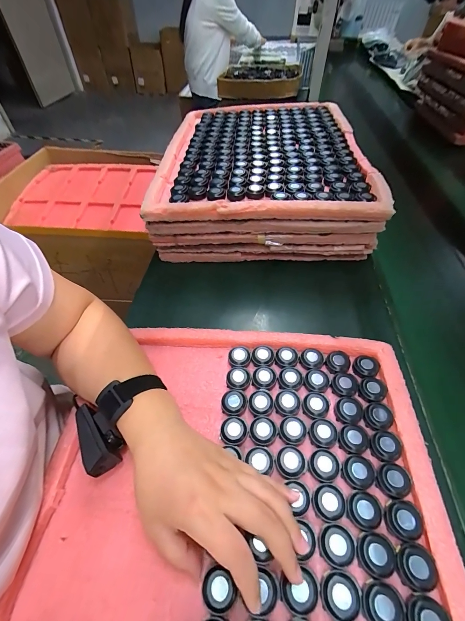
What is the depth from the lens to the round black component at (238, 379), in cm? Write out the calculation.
Edges: (226, 378), (250, 378)
Physical span across the view: about 3.0 cm
Span in the image = 250 - 226 = 24 px
Focal length: about 280 px
Distance from the camera = focal length * physical span / span in the image = 280 * 3.0 / 24 = 35.0 cm
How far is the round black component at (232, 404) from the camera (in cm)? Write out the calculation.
Edges: (234, 389), (234, 415)
Physical span across the view: about 3.0 cm
Span in the image = 415 - 389 = 26 px
Distance from the camera = focal length * physical span / span in the image = 280 * 3.0 / 26 = 32.3 cm
